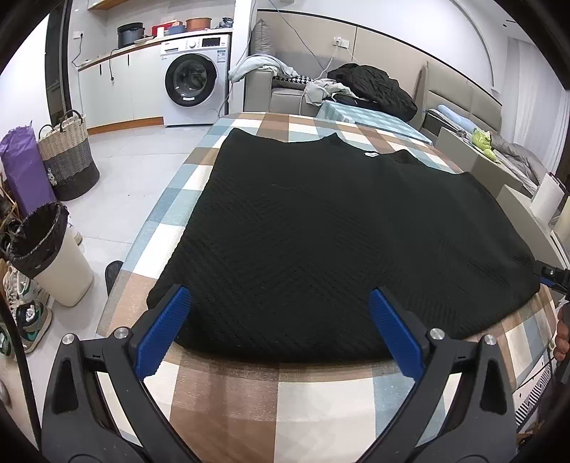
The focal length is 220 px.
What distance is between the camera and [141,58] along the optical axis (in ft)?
4.80

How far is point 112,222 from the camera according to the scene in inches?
35.78

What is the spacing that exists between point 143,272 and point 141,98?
2.56 meters

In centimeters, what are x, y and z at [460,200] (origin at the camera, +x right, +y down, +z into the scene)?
(35.5, -4.7, 31.3)

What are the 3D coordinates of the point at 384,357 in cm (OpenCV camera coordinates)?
(8.3, 10.3, 13.2)

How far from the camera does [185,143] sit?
1.66 meters

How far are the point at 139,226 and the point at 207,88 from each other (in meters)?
1.48

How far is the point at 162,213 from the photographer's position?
0.24 metres

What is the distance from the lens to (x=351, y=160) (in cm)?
36.0

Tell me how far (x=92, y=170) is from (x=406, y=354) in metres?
1.72

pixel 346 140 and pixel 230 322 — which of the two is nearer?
pixel 230 322

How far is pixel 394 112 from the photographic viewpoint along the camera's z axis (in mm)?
1510

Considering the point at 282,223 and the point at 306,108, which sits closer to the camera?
the point at 282,223

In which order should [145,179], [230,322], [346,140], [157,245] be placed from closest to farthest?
[230,322], [157,245], [346,140], [145,179]

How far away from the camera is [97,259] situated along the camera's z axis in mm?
729

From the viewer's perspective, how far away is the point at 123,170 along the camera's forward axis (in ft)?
4.24

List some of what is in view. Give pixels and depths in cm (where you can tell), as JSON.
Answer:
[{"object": "checked tablecloth", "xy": [285, 399], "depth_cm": 11.4}, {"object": "woven basket", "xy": [68, 157]}, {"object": "bin", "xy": [50, 256]}, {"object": "black textured knit garment", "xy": [321, 228], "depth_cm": 21.3}]

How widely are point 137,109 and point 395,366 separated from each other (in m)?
2.81
